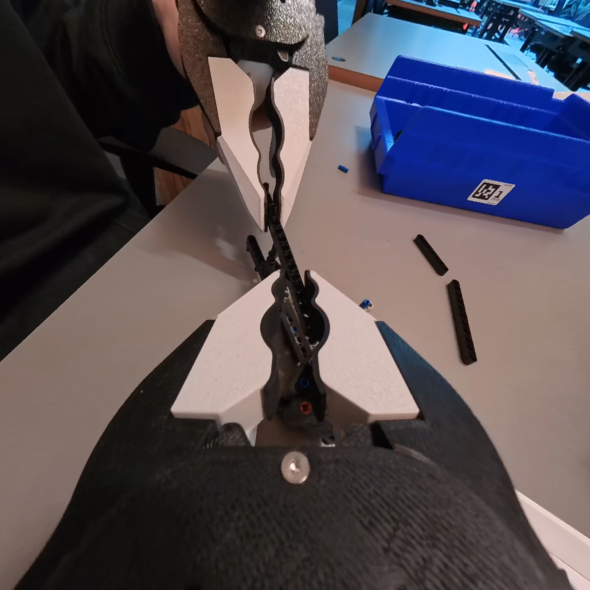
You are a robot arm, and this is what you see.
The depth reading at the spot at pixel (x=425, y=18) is 202 centimetres.
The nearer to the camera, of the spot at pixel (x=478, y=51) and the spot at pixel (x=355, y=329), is the spot at pixel (x=355, y=329).
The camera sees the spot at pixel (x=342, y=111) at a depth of 49 centimetres.
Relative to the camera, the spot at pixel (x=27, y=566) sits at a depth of 11 centimetres.
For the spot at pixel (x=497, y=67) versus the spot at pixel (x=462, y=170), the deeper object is the spot at pixel (x=497, y=67).
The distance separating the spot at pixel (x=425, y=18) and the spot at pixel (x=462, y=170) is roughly 286 centimetres.
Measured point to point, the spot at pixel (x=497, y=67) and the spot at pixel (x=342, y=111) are 83 centimetres apart.
